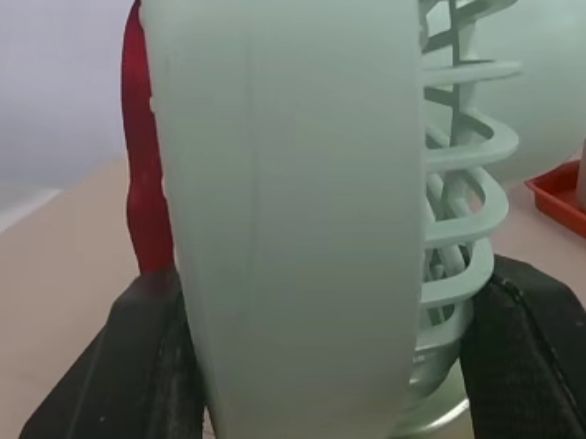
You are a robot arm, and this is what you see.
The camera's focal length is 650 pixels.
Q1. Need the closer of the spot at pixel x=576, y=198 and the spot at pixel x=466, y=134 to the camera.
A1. Going with the spot at pixel x=466, y=134.

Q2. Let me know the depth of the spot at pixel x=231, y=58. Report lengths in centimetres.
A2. Maybe 6.4 centimeters.

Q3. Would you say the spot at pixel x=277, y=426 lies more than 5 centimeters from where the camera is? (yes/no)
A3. yes

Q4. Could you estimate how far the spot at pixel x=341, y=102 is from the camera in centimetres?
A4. I'd estimate 6.5 centimeters.

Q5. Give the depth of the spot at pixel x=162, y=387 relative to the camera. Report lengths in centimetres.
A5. Looks like 6.5 centimeters.

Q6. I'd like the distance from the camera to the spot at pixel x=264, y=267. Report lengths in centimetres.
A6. Around 6.8 centimeters.

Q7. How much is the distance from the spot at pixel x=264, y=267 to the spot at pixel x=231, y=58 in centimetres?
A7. Roughly 2.2 centimeters.

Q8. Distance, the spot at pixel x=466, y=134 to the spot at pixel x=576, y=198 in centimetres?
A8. ~38.0 centimeters

